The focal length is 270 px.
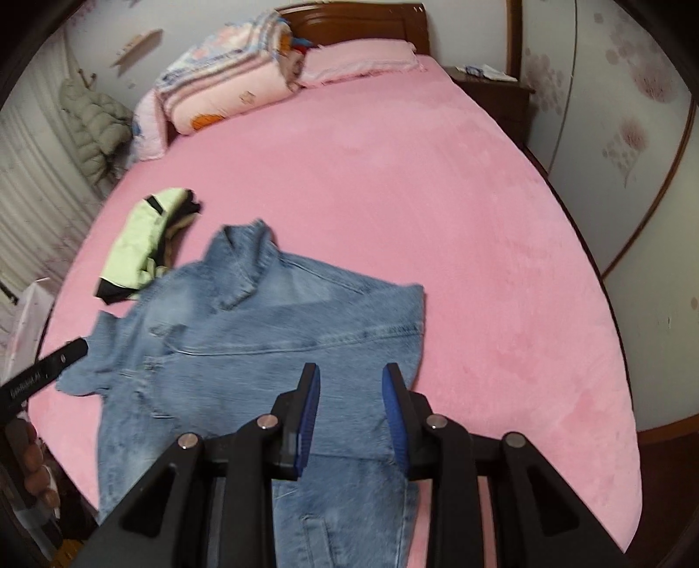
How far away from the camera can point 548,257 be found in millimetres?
334

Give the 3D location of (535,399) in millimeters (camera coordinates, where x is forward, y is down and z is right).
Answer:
(241, 115, 215)

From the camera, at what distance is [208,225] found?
0.522 metres

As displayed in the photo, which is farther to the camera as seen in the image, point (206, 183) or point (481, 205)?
point (206, 183)

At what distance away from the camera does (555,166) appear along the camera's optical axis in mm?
1021

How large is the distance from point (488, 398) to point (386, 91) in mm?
1039

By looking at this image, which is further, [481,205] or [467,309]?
[481,205]

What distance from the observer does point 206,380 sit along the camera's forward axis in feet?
1.059

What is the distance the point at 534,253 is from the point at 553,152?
1.314 m

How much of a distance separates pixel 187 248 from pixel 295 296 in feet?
1.042

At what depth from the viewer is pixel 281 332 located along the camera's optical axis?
1.141 feet

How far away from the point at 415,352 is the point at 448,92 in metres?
0.988

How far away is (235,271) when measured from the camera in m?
0.424

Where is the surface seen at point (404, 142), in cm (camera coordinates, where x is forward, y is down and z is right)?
(55.2, -37.6, 12.9)

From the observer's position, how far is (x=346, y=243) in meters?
0.416

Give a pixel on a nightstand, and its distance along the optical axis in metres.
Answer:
(494,92), 0.946 metres

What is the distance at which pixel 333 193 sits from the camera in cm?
48.9

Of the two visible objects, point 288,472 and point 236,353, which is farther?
point 236,353
